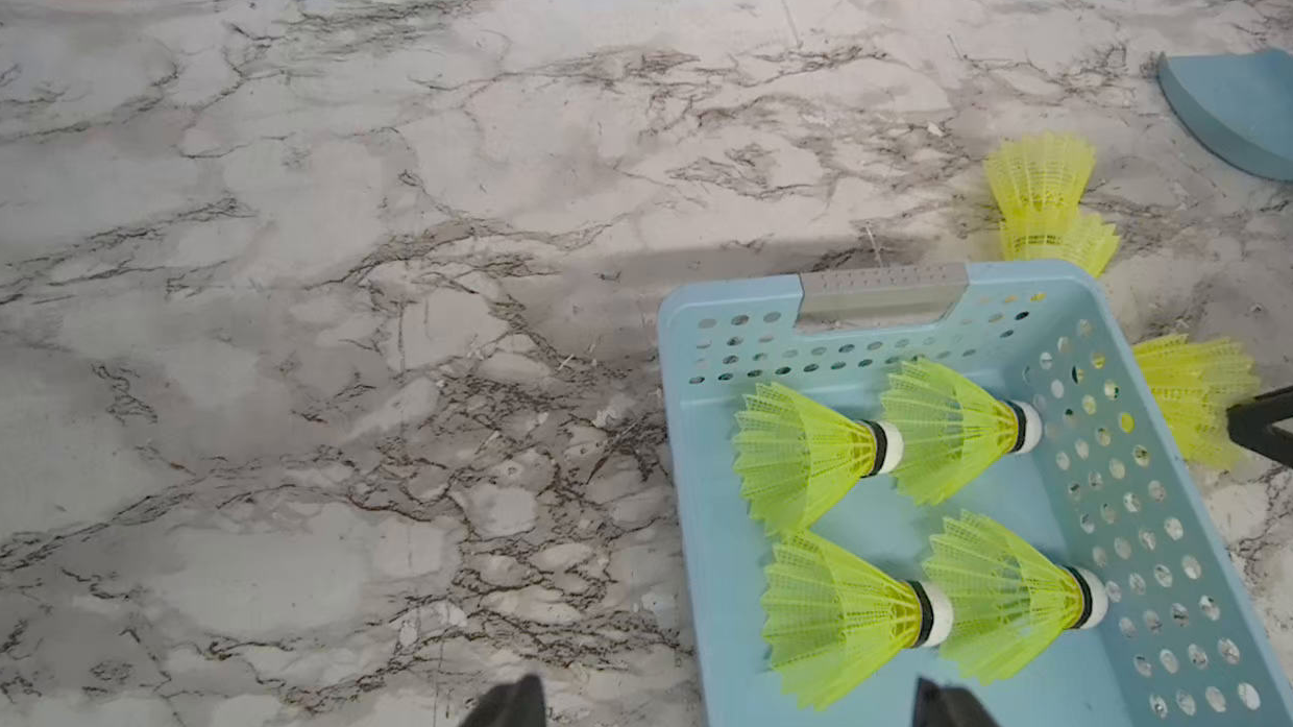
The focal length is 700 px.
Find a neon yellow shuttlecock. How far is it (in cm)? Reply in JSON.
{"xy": [807, 452], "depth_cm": 30.7}
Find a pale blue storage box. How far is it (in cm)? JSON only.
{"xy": [1154, 717], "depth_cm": 30.8}
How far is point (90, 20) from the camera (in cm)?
41.5
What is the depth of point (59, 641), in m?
0.271
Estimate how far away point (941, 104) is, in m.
0.496
